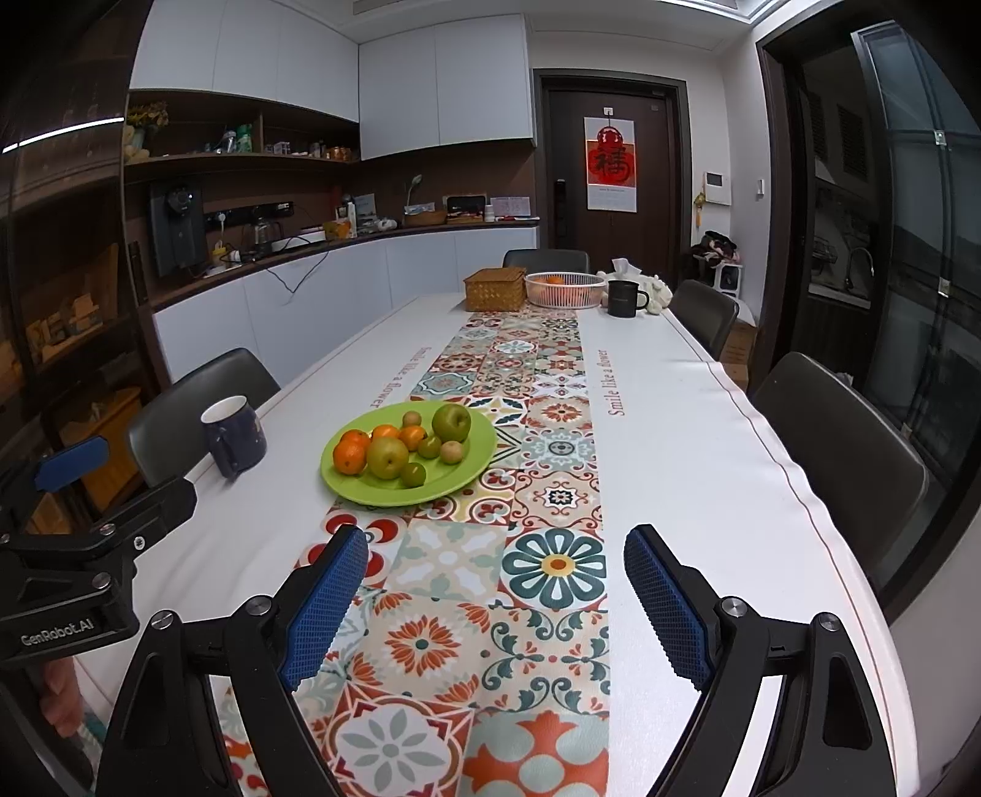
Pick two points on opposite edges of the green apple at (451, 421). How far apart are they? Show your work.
Real size ≈ 4.8 cm
Edges: (432, 420), (470, 423)
Size in the image = sqrt((470 - 432)^2 + (423 - 420)^2) = 38 px
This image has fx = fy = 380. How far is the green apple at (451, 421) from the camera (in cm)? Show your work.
Depth = focal length * real size / size in the image = 380 * 4.8 / 38 = 48.0 cm
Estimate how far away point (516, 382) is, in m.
0.650
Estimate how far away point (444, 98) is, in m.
1.539
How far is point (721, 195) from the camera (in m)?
1.777
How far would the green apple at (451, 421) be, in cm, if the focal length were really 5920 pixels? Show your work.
Depth = focal length * real size / size in the image = 5920 * 4.8 / 38 = 747.8 cm
